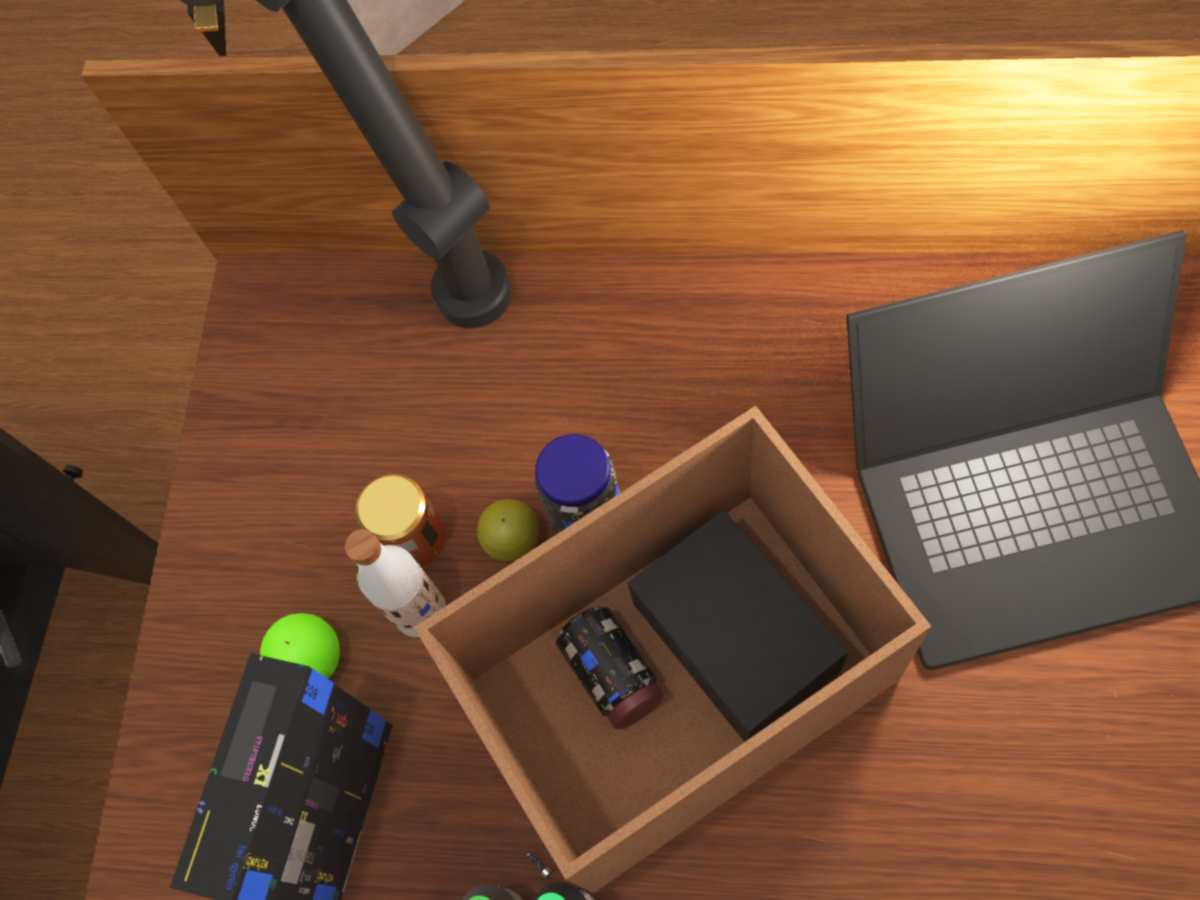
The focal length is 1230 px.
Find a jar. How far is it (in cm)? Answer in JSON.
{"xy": [609, 667], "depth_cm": 123.4}
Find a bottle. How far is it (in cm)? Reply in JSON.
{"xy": [393, 582], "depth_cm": 119.5}
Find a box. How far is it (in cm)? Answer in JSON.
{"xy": [737, 625], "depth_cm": 122.2}
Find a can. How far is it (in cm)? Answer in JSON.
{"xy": [401, 517], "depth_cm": 127.7}
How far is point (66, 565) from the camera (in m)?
2.234
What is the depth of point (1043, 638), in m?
1.260
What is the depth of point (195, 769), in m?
1.308
